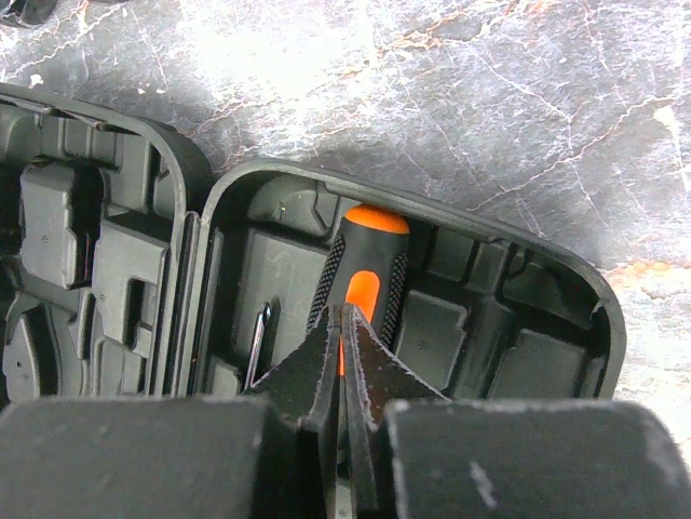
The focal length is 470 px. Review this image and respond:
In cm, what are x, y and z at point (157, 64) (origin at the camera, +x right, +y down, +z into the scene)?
(-8.1, -8.4, 20.0)

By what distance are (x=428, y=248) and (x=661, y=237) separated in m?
0.07

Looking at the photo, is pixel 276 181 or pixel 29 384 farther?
pixel 29 384

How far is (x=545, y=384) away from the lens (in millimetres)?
143

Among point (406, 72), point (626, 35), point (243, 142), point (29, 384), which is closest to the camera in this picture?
point (626, 35)

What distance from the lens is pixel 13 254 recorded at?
228mm

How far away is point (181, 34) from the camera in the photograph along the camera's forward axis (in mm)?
193

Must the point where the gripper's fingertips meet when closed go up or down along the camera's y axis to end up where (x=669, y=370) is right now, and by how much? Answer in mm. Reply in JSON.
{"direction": "down", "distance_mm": 20}

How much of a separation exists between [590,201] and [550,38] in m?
0.05

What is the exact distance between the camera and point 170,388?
0.19m

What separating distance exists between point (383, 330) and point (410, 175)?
59mm

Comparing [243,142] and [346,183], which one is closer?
[346,183]

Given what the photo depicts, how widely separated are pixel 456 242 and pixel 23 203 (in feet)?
0.67

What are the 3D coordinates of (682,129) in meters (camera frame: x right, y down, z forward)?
(0.103, -0.040, 0.141)

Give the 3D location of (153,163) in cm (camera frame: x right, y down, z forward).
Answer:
(-8.3, -4.1, 20.1)

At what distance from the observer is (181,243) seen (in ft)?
0.56

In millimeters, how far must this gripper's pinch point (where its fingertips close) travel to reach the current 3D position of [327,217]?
46

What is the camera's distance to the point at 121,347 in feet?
0.68

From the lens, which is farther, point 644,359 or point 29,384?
point 29,384

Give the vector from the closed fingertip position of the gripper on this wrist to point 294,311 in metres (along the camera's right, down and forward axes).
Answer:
(-0.019, 0.003, 0.032)

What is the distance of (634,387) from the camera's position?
160 millimetres

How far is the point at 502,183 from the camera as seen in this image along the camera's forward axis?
16.2cm

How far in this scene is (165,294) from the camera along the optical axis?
18.1cm

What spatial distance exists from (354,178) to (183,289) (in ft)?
0.26

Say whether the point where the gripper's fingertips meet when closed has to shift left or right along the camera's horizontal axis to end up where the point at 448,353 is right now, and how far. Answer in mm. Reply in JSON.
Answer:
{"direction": "right", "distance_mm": 35}

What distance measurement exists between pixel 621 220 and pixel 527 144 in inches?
1.54

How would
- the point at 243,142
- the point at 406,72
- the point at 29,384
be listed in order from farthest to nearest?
the point at 29,384 → the point at 243,142 → the point at 406,72
